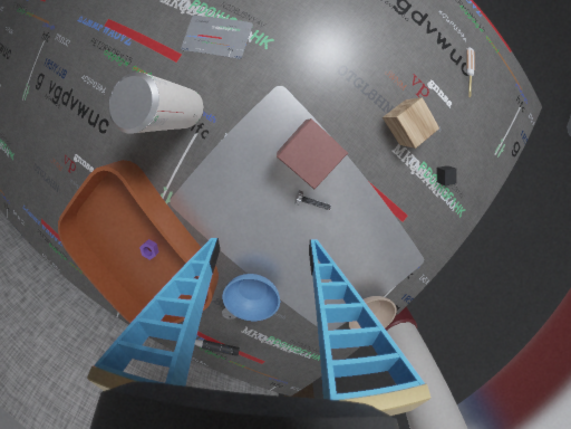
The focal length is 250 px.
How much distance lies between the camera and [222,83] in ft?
0.90

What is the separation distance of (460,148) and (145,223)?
1.648 ft

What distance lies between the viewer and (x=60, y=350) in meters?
0.30

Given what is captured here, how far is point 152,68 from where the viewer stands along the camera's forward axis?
0.26 meters

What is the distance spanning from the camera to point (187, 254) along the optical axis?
31.4 centimetres

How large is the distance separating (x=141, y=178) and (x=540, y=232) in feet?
9.03

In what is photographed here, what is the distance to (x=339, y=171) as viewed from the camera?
320 millimetres

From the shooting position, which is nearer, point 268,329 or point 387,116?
point 387,116

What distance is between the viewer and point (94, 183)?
291 millimetres

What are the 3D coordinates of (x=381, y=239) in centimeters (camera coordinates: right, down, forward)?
(14.8, 3.9, 35.8)

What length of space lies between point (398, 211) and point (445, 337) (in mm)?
2179

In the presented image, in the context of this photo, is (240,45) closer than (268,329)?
Yes

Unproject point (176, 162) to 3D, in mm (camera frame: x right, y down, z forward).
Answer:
(-148, -71, 309)

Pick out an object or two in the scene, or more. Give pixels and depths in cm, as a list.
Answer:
- card (216, 36): 25.1 cm
- can (153, 104): 16.2 cm
- block (311, 153): 25.7 cm
- bowl (251, 297): 38.4 cm
- tray (119, 236): 34.2 cm
- bolt (310, 201): 32.1 cm

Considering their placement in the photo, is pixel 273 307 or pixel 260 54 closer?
pixel 260 54

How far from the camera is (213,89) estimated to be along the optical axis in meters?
0.28

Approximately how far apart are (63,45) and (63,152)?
0.19m

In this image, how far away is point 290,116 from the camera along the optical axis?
294 millimetres
